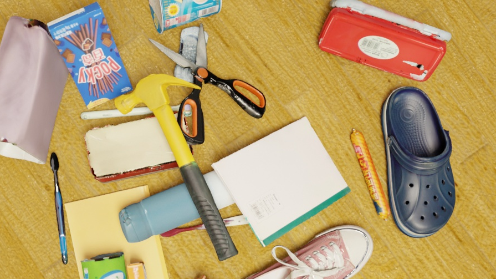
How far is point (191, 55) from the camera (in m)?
0.856
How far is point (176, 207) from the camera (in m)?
0.784
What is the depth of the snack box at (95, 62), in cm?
81.2
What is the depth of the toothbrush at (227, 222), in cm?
84.8
